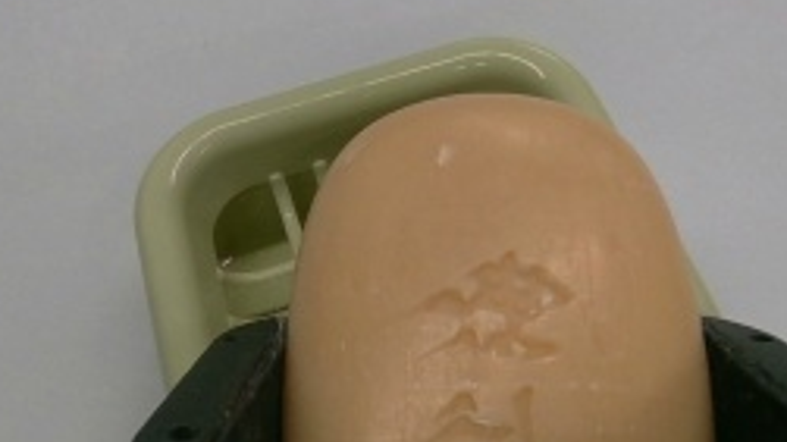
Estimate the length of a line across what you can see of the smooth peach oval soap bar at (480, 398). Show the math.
True span: about 5.1 cm
Edges: (286, 398), (707, 398)
Apparent span = 707 - 286 = 421 px
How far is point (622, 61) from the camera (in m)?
0.16
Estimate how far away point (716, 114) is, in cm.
15.7
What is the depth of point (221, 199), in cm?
12.5
